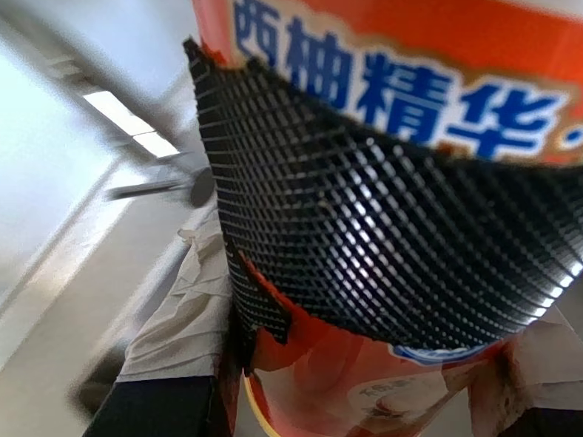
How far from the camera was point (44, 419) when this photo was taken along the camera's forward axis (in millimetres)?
494

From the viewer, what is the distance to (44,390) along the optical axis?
51.0 centimetres

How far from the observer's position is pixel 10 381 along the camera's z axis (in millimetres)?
522

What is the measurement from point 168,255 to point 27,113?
0.19 meters

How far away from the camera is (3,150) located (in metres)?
0.46

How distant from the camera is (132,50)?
1.710ft

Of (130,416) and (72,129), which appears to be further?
(72,129)

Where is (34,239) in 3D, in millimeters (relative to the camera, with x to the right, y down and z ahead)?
(-275, 23, 517)

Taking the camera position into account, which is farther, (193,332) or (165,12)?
(165,12)

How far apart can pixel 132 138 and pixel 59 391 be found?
28.0cm

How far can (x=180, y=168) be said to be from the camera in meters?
0.47

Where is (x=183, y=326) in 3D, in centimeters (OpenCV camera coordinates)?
(-2.2, 2.2, 9.6)

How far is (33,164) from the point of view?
0.49 metres

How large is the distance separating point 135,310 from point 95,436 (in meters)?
0.46

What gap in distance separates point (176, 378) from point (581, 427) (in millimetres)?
69

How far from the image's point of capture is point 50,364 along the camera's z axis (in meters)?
0.52

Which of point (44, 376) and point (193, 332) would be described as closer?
point (193, 332)

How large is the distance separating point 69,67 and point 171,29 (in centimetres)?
18.2

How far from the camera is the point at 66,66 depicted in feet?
1.29

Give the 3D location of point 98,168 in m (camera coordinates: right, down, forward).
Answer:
(-0.215, -0.055, 0.541)

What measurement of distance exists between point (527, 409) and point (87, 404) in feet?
1.66
